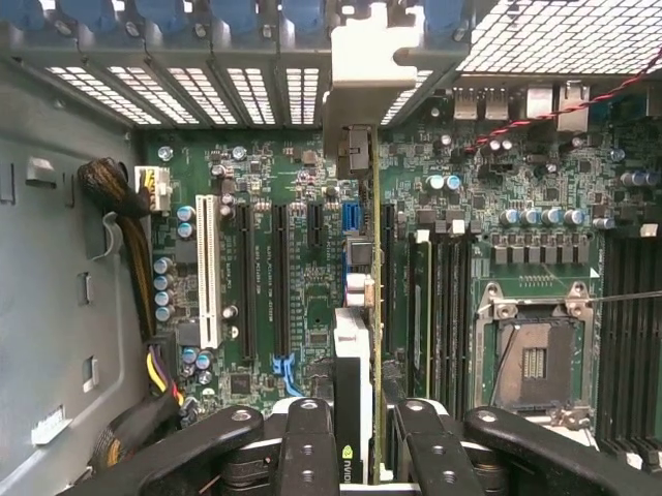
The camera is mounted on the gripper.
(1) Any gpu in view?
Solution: Yes
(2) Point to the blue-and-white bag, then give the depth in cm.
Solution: I don't see any blue-and-white bag in this image.
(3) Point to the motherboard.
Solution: (x=278, y=176)
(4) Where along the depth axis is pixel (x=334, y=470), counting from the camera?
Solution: 7.6 cm
